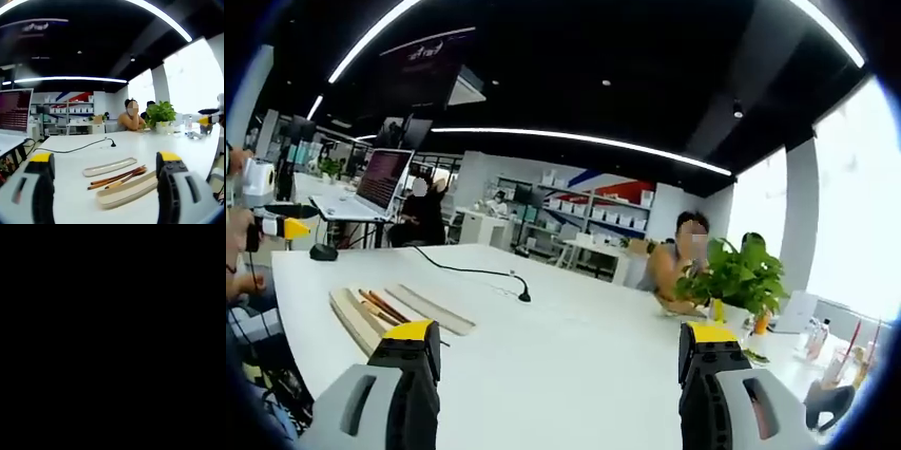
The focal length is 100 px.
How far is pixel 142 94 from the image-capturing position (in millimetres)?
3693

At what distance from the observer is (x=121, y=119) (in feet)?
4.939

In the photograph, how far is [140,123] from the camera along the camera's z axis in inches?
58.57

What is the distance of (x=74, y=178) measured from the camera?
0.838 ft

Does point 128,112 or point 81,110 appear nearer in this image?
point 128,112

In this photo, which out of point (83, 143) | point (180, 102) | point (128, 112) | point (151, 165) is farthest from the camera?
point (180, 102)

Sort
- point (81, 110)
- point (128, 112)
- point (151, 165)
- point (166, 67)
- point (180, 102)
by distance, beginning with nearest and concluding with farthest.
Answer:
point (151, 165) < point (128, 112) < point (180, 102) < point (166, 67) < point (81, 110)

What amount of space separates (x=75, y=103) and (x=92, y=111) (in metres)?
0.993

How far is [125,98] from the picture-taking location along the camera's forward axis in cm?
482.7

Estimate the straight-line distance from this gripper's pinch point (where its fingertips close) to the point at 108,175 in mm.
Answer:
240

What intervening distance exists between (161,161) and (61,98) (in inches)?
212.42

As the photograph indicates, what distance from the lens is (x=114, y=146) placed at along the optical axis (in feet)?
2.114

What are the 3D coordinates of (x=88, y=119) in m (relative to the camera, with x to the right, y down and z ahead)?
(-0.842, 0.283, 3.491)

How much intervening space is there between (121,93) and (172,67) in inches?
128.90

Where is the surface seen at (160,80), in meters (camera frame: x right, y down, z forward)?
(1.585, -1.016, 2.745)

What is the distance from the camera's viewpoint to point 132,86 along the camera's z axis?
432.5cm

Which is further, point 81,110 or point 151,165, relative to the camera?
point 81,110

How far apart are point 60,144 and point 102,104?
4.832 m

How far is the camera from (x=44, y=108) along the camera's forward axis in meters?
3.053

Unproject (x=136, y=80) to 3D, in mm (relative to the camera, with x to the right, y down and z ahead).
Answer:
(1096, -1358, 3989)

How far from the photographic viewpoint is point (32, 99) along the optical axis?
3842 millimetres

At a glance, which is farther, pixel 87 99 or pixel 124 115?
pixel 87 99

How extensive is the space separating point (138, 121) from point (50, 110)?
4.600 metres

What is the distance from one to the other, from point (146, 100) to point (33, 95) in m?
5.435

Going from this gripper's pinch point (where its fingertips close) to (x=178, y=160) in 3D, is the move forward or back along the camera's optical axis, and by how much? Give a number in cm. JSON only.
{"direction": "back", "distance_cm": 5.1}

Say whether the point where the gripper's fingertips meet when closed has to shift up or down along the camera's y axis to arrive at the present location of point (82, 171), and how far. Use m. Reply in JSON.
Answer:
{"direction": "down", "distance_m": 0.177}

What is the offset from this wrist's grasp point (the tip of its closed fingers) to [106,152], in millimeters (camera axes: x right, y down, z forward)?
(-18, 187, 411)
